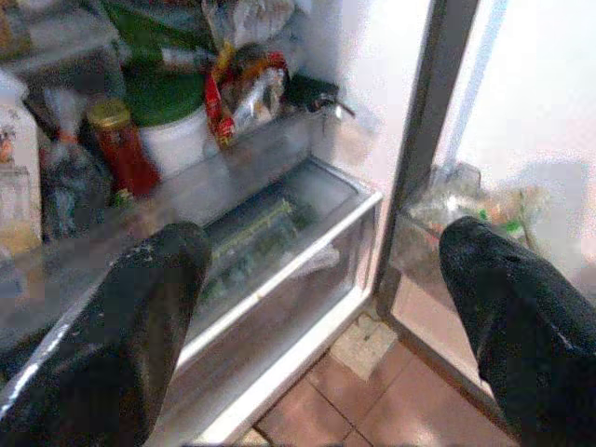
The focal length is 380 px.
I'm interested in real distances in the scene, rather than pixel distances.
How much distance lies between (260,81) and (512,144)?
28.0 centimetres

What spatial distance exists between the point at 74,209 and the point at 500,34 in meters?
0.420

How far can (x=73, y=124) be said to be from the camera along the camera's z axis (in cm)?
34.7

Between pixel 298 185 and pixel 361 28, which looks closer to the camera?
pixel 361 28

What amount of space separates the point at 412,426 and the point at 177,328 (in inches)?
31.55

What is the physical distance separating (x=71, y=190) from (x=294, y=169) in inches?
13.35

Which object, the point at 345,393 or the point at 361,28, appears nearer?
the point at 361,28

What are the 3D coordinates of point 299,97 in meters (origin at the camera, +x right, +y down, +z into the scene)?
(-0.005, -0.161, 0.481)

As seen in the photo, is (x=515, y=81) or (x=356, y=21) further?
(x=356, y=21)

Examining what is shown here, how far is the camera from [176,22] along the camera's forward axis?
1.406 ft

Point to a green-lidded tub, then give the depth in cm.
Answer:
[172, 115], 39.4 cm

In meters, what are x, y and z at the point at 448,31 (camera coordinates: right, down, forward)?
(0.140, -0.185, 0.361)

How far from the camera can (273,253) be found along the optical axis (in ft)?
1.673

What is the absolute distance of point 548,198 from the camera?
376 millimetres

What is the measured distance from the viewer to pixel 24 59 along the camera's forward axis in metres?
0.319

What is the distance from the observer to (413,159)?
47.8cm

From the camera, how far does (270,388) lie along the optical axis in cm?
65.5

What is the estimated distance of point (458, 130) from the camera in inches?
16.19

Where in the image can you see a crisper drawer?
[280, 242]

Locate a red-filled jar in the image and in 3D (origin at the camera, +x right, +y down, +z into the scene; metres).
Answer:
(119,150), at (-0.179, -0.071, 0.367)
